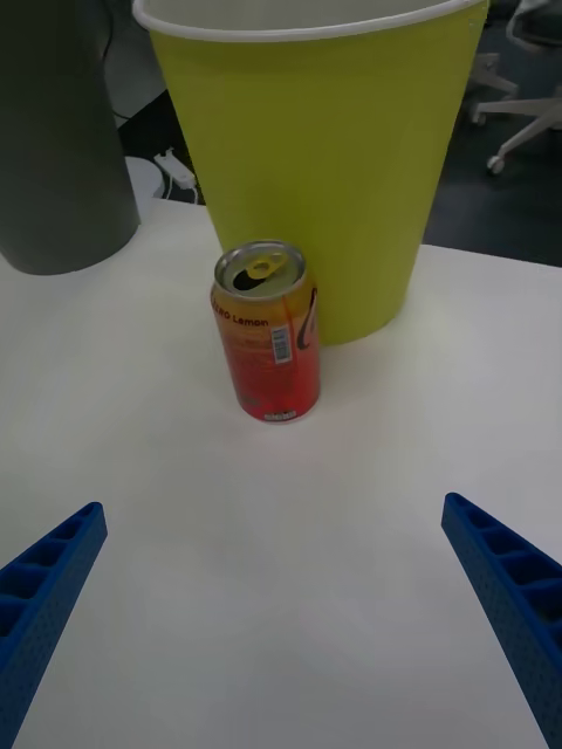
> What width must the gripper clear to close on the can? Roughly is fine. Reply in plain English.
6 centimetres wide.
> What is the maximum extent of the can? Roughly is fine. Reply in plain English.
It's 12 centimetres long.
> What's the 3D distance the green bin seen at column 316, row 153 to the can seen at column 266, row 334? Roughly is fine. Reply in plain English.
Somewhere around 10 centimetres.
